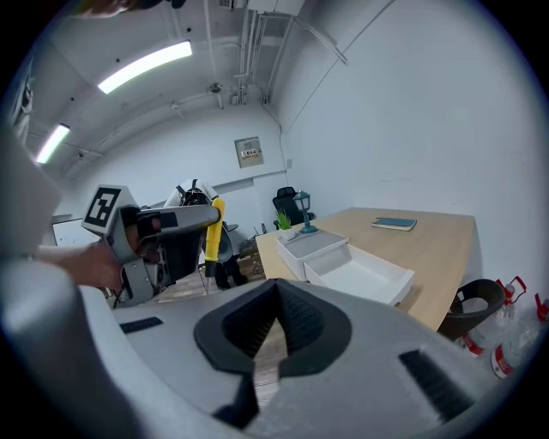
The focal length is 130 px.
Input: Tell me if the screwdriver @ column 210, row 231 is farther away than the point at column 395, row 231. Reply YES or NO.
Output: NO.
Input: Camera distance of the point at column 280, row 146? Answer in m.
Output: 2.410m.
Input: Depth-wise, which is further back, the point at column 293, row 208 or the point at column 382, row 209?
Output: The point at column 293, row 208.
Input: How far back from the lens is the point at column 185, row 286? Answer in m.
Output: 1.763m.
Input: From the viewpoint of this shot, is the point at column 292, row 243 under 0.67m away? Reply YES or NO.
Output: YES.
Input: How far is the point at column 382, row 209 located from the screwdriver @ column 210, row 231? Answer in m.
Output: 1.176m.
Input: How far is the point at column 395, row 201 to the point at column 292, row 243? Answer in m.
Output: 0.897m.
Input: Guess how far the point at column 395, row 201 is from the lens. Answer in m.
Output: 0.755m.
